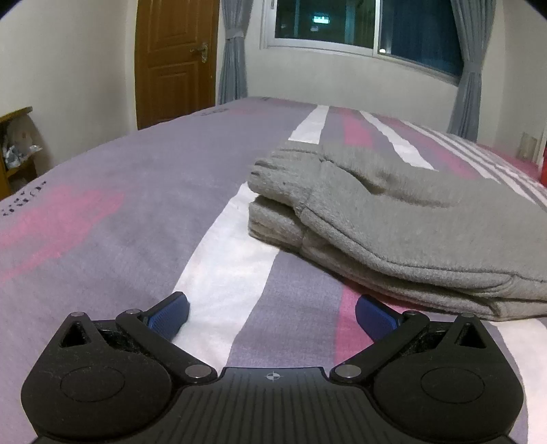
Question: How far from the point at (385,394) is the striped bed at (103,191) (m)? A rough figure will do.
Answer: They're about 0.30 metres apart.

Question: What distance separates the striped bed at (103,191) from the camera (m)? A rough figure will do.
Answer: About 0.23 metres from the camera.

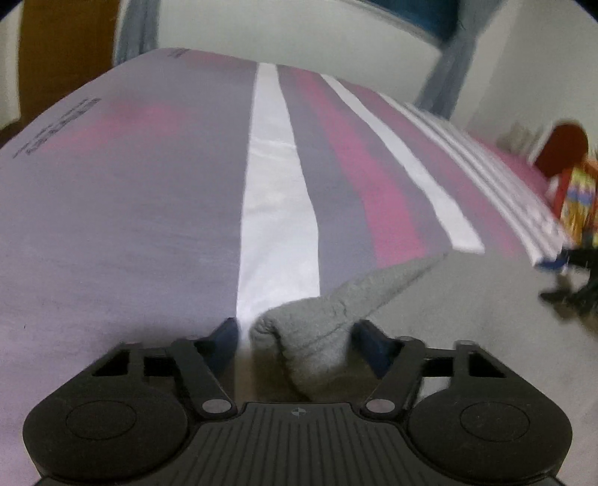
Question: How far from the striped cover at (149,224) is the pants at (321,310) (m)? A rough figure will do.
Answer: They're about 0.11 metres apart.

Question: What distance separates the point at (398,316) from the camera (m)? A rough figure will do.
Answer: About 0.15 metres from the camera.

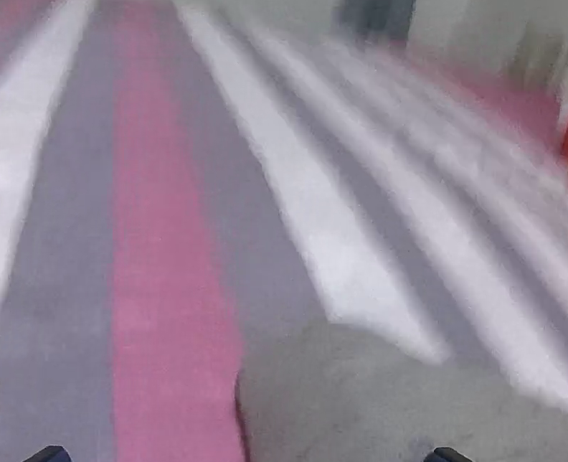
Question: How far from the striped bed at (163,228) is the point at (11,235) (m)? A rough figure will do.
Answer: They're about 0.07 metres apart.

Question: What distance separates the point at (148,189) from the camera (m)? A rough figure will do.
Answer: About 0.27 metres from the camera.

